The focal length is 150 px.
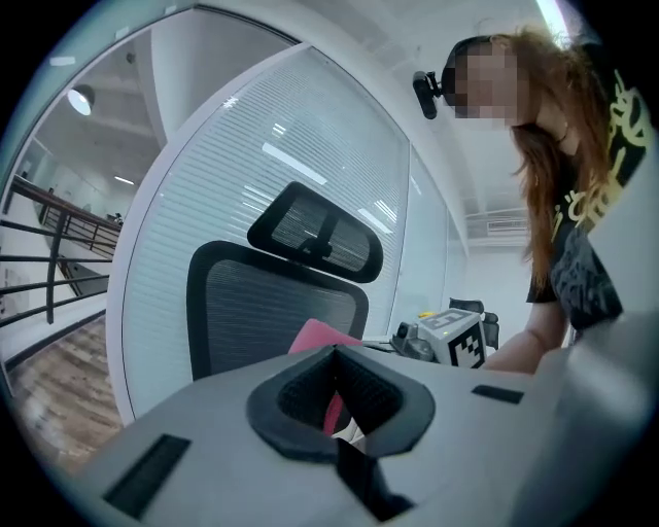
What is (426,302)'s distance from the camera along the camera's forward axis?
1.183 meters

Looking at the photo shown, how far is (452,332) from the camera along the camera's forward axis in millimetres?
117

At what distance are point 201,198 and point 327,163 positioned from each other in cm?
49.4

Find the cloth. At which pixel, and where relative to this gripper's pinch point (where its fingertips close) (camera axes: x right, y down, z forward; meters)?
(321,339), offset (-0.018, 0.029, 0.051)

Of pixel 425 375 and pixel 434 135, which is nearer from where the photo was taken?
pixel 425 375

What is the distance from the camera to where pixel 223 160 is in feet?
1.157

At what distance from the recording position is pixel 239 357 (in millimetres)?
279

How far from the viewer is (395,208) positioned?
886 millimetres

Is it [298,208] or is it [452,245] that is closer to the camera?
[298,208]

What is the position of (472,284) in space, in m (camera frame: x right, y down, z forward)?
(3.066, 0.429, 2.676)

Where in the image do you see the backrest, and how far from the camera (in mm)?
(273, 314), 356 mm

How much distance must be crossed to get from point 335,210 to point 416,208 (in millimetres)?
955

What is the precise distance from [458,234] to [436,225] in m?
1.336

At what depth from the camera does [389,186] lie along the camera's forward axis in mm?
858

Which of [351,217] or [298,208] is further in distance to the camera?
[351,217]

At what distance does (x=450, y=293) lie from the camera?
1758 millimetres

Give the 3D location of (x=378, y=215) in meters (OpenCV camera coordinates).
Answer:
(0.250, -0.260, 0.778)

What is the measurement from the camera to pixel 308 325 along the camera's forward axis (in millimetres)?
171

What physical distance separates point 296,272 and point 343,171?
0.520m
